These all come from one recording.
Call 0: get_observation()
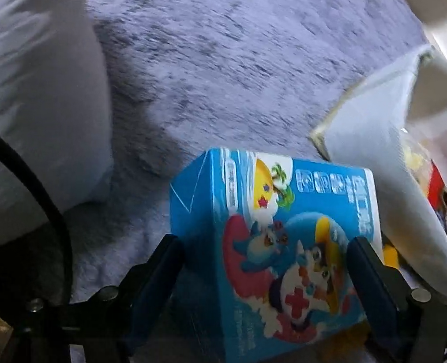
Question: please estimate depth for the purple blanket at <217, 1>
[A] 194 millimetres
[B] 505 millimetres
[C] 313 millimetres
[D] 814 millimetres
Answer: [A]

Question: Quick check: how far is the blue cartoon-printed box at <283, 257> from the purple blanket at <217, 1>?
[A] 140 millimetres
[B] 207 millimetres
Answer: [B]

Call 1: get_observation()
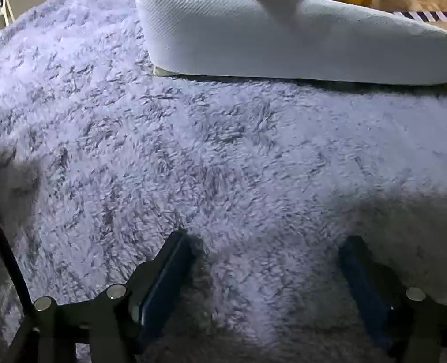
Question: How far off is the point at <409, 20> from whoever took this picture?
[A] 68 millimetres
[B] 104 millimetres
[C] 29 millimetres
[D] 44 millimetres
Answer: [B]

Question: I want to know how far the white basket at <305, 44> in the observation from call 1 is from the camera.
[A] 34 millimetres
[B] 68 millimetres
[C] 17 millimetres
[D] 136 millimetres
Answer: [D]

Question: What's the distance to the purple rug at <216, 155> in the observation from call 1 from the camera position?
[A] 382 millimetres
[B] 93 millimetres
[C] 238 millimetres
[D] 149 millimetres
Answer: [D]

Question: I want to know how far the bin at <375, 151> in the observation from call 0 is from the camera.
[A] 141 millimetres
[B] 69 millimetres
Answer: [A]

